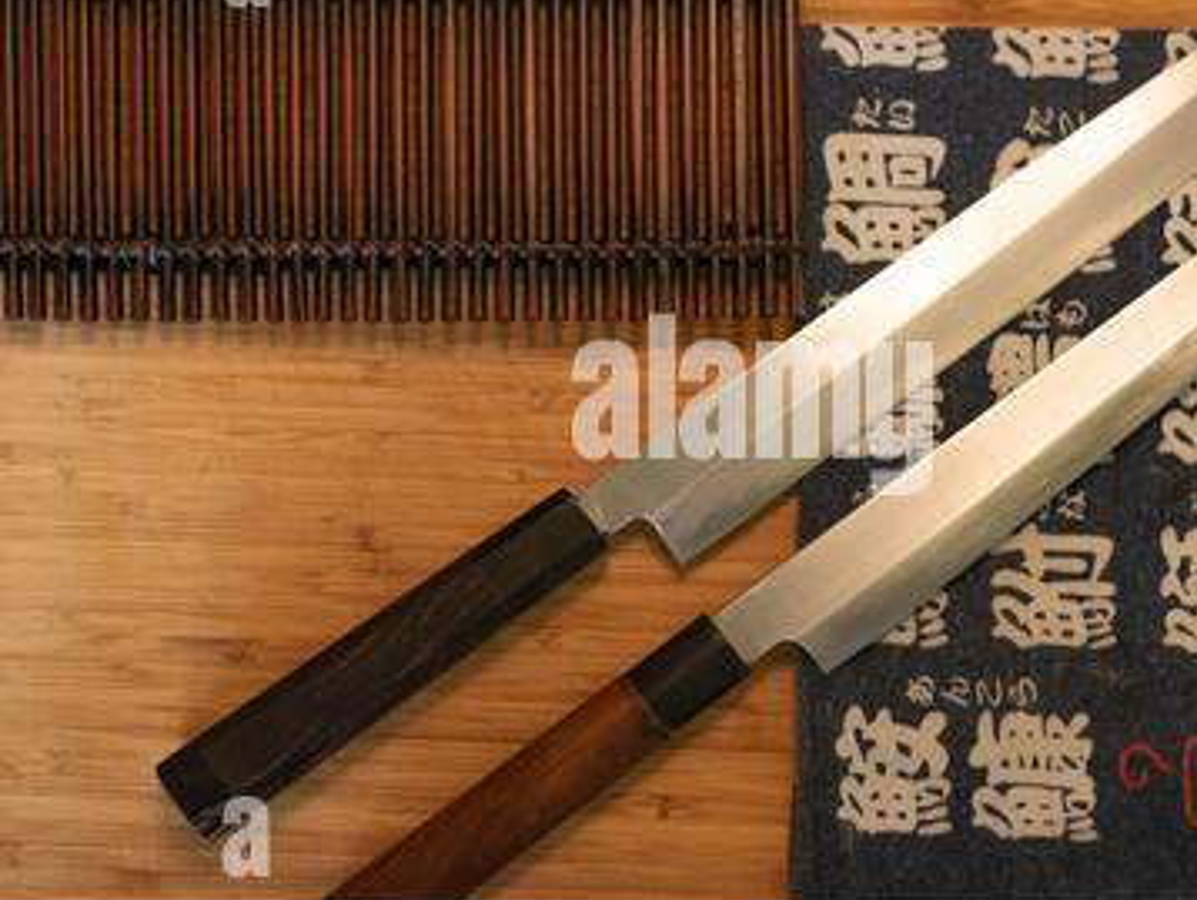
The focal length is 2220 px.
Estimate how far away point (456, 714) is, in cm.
66.5
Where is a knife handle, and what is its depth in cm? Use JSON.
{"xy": [379, 664], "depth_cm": 63.5}
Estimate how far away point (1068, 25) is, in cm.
68.0
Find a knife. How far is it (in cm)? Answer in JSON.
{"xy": [860, 326], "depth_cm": 65.8}
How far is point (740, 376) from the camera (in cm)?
66.2
